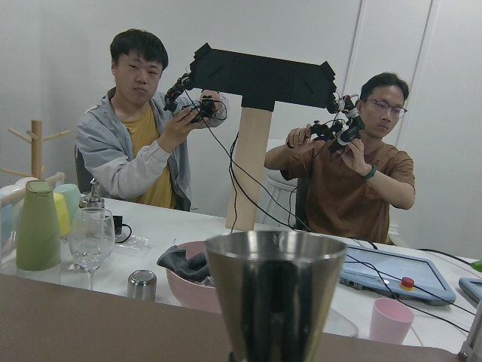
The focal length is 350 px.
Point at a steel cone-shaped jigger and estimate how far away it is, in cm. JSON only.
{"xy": [275, 277], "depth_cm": 19.4}
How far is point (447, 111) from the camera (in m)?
2.304
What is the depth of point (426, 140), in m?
2.356
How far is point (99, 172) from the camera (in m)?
1.232
